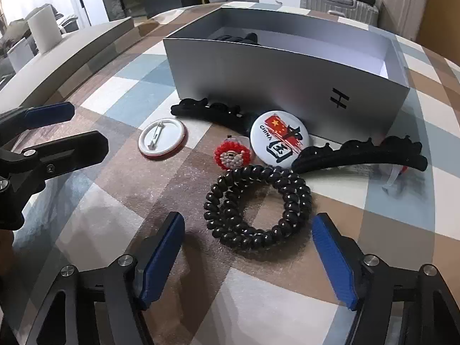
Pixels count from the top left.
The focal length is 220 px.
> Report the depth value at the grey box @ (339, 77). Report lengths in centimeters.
11.8 cm.
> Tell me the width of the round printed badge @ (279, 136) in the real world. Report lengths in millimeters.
38 mm.
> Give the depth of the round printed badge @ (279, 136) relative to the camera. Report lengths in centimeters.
14.7 cm.
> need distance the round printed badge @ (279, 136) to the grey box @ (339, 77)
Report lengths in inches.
2.2 in.
